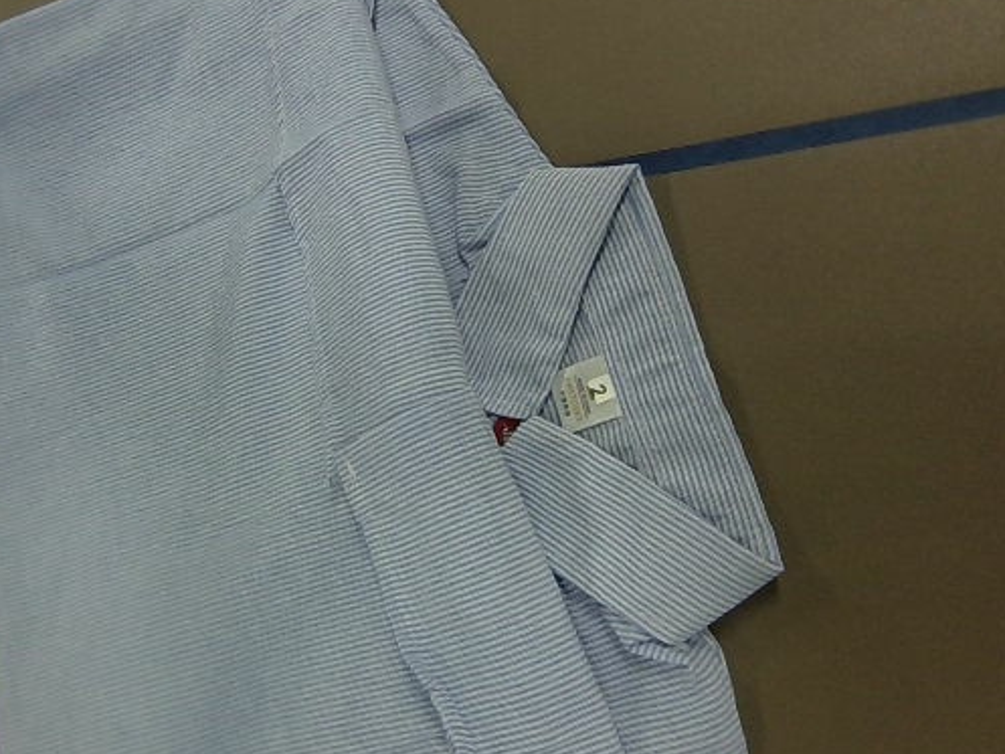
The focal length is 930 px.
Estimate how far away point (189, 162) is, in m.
0.456
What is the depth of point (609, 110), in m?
0.384
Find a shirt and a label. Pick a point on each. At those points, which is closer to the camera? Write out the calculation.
Shirt: pixel (265, 247), depth ~ 42.9 cm
Label: pixel (585, 395), depth ~ 35.5 cm
Compare the depths: 35.5 < 42.9
Closer to the camera: label
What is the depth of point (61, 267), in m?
0.481
